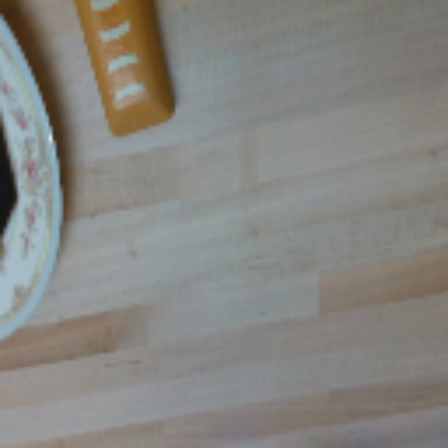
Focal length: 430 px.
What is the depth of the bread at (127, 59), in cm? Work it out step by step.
Physical size ≈ 4.7 cm
Edges: (97, 68), (161, 51)
Size in the image = √((161 − 97)² + (68 − 51)²) = 66 px
Depth = focal length × physical size / size in the image = 430 × 4.7 / 66 = 30.6 cm
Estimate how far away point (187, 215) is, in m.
0.38
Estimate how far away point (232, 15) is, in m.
0.33
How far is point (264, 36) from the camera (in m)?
0.33
